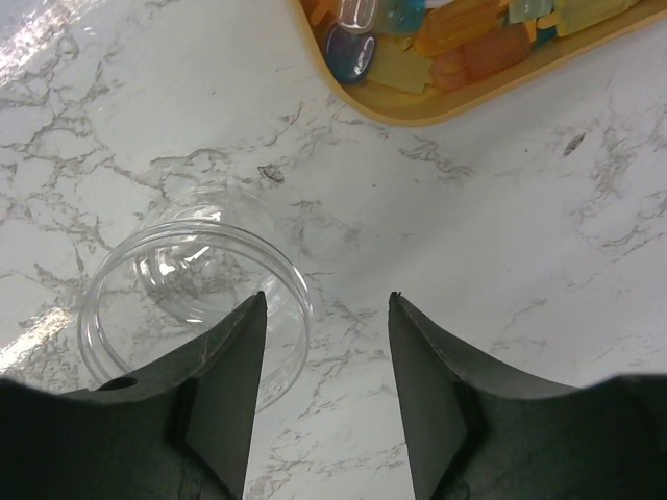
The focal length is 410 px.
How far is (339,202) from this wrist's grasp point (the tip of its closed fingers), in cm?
6.7

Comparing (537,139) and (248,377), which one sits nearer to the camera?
(248,377)

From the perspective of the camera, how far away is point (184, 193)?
0.19 m

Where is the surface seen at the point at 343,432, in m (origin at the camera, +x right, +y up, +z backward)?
(0.008, -0.117, -0.260)

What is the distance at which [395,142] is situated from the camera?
7.51 inches

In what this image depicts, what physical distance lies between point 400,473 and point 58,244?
25.6 centimetres

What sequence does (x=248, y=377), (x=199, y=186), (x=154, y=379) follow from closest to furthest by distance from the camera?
1. (x=154, y=379)
2. (x=248, y=377)
3. (x=199, y=186)

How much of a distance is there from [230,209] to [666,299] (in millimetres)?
269

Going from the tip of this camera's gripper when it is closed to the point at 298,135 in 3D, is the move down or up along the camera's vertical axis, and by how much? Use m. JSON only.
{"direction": "up", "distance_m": 0.073}

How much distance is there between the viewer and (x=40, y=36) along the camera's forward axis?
0.16 m

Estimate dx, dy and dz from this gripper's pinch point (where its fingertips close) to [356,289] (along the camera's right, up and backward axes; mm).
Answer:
(15, 0, -71)

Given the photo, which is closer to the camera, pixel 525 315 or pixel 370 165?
pixel 370 165

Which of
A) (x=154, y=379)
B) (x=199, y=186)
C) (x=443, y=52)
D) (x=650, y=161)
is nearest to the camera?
(x=154, y=379)

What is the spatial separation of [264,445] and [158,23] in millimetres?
235

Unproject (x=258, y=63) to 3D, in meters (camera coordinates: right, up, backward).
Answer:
(-0.030, 0.079, -0.170)

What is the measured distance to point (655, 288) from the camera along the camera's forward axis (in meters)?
0.25

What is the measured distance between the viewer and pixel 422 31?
0.16 m

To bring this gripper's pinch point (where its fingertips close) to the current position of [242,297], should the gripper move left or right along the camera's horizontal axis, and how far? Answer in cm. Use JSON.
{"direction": "left", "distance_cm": 4.5}

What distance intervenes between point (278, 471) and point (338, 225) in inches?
6.86

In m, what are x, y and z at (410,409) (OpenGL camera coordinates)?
(0.021, -0.042, -0.107)

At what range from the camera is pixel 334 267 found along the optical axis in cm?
21.3

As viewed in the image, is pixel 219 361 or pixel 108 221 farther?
pixel 108 221

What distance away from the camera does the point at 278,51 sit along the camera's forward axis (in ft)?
0.56

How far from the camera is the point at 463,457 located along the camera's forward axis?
66mm

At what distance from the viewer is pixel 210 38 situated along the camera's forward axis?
16.4 centimetres

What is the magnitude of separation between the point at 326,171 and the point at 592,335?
0.662 feet

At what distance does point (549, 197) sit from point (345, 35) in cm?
13.5
